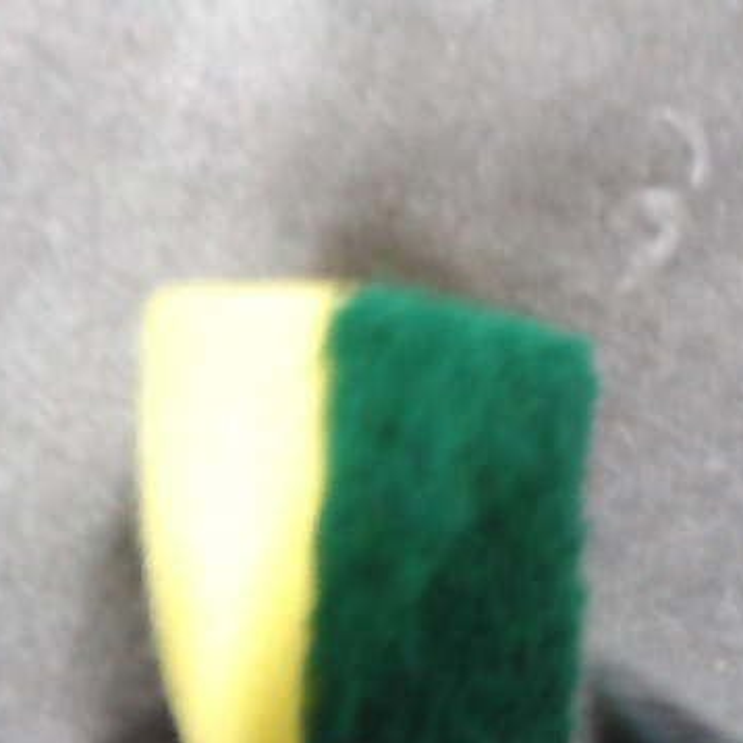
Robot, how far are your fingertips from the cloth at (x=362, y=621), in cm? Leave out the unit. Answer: 4.0
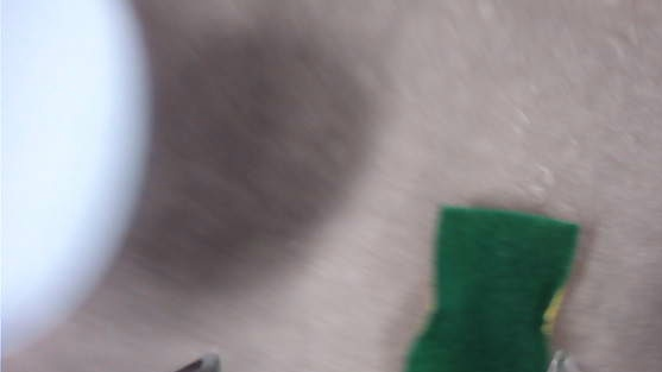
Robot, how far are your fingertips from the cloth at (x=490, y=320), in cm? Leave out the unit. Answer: 12.2
